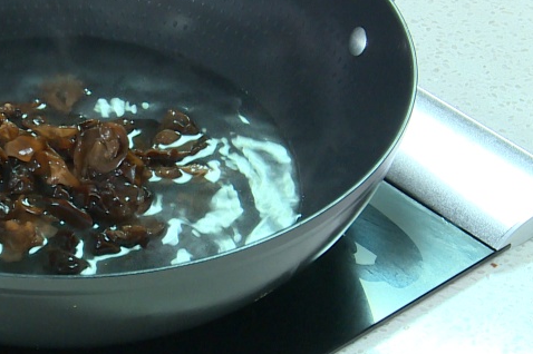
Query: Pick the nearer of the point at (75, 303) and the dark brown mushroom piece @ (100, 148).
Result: The point at (75, 303).
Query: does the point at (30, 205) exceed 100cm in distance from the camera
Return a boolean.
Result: false
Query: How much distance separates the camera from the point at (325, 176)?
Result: Maybe 66.4cm.
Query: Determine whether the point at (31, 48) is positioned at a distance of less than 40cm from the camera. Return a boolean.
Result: false
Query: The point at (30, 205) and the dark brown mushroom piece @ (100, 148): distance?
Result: Roughly 4.3cm.
